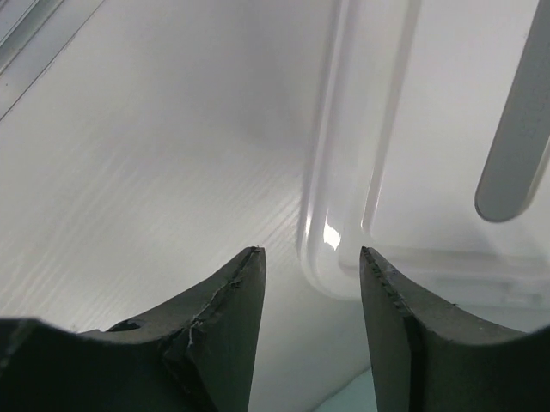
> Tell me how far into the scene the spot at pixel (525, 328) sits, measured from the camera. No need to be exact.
approx. 26 cm
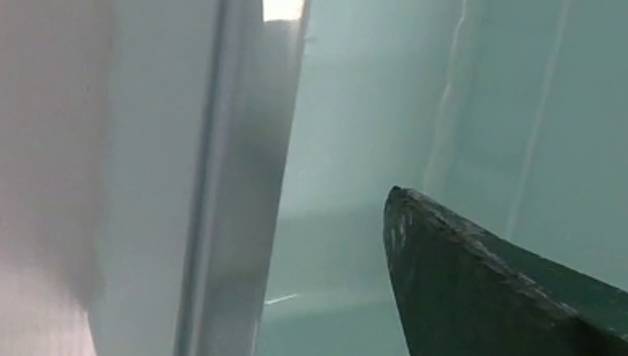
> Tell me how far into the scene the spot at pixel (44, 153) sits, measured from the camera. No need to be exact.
approx. 24 cm
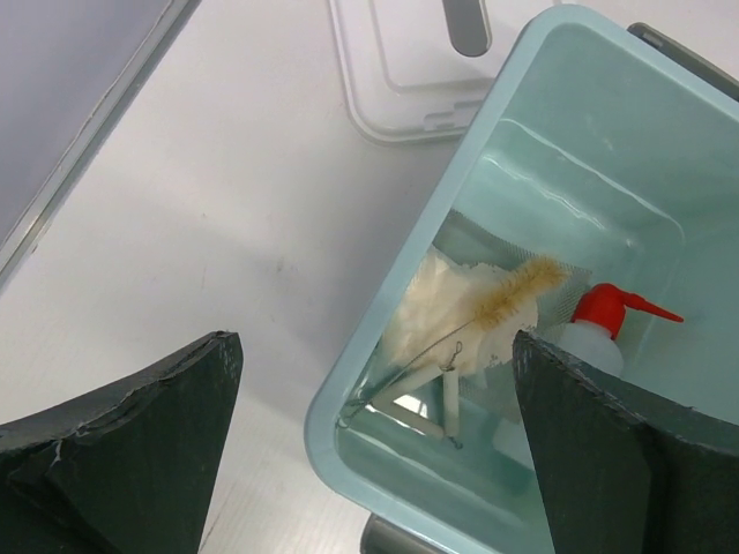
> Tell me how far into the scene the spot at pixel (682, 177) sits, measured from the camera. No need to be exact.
approx. 34 cm
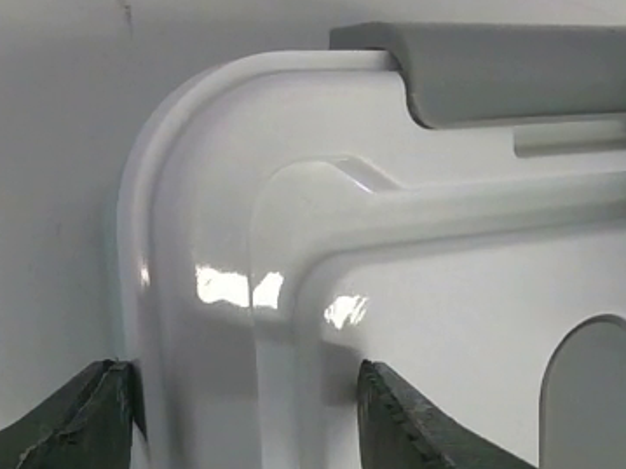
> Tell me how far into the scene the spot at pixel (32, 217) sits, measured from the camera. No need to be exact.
approx. 26 cm
